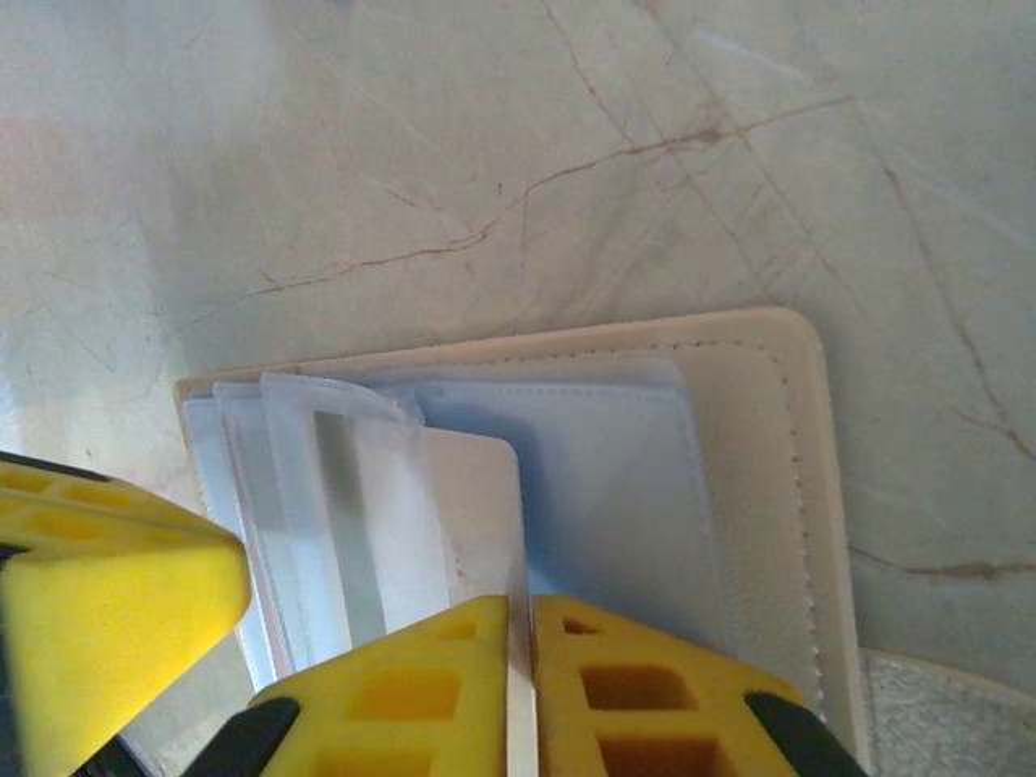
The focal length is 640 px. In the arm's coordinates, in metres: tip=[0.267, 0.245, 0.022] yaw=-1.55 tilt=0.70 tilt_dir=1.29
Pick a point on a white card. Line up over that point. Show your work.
White card: pixel (475, 510)
Going straight down, the gripper lands at: (568, 592)
Gap right in the image ≈ -0.012 m
Gap up in the image ≈ 0.015 m
Image right, in the arm's axes = (cos(yaw), sin(yaw)) = (cos(-1.55), sin(-1.55)) = (0.021, -1.000)
Image up, in the arm's axes = (-sin(yaw), cos(yaw)) = (1.000, 0.021)
Move = gap right × image right + gap up × image up = -0.012 × (0.021, -1.000) + 0.015 × (1.000, 0.021) = (0.015, 0.012) m
New position = tip + move = (0.267, 0.245) + (0.015, 0.012) = (0.282, 0.257) m
Length of the move = √(0.015² + 0.012²) = 0.019 m
Lined up already (within 0.02 m)? 0.019 < 0.02, so yes
